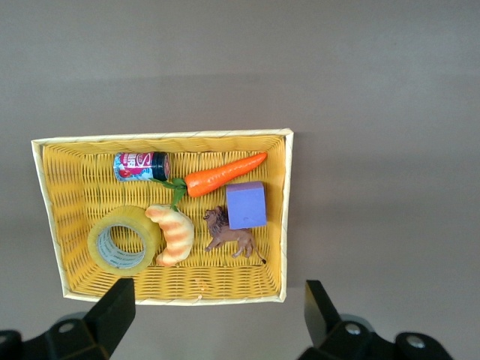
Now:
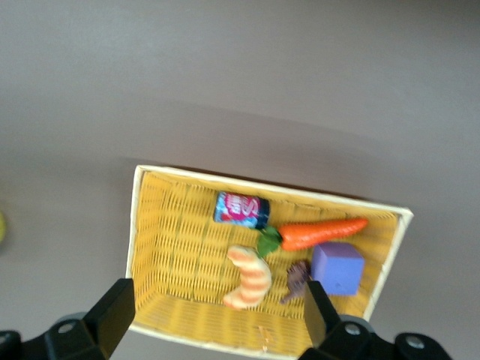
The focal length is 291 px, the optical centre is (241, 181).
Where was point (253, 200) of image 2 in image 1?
[148, 154]
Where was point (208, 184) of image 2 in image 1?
[106, 148]
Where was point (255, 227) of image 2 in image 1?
[156, 179]
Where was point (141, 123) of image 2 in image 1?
[41, 109]
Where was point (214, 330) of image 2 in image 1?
[152, 288]
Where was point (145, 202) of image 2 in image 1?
[54, 176]
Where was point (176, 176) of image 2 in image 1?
[70, 144]
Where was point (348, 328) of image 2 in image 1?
on the gripper
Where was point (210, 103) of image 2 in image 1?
[95, 77]
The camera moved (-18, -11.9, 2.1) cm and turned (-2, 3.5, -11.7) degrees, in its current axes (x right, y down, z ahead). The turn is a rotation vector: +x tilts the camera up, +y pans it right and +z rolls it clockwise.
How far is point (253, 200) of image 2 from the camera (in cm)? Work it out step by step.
In image 1: (148, 154)
Lens distortion: small
Without the rotation = (148, 154) rotated by (2, -3.5, 11.7) degrees = (136, 122)
Shift in x = 136 - 253 = -117 px
Pixels from centre = 136 - 241 = -105 px
Depth = (focal length · move right - pixels from centre · move ahead) / shift = (291 · (-18) - (-105) · 2.1) / (-117) = (-5238 - (-220.5)) / (-117) = -5017.5 / (-117) = 42.9 cm
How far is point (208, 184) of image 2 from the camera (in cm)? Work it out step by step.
In image 1: (106, 148)
Lens distortion: small
Without the rotation = (106, 148) rotated by (2, -3.5, 11.7) degrees = (94, 107)
Shift in x = 94 - 208 = -114 px
Pixels from centre = 94 - 241 = -147 px
Depth = (focal length · move right - pixels from centre · move ahead) / shift = (291 · (-18) - (-147) · 2.1) / (-114) = (-5238 - (-308.7)) / (-114) = -4929.3 / (-114) = 43.2 cm
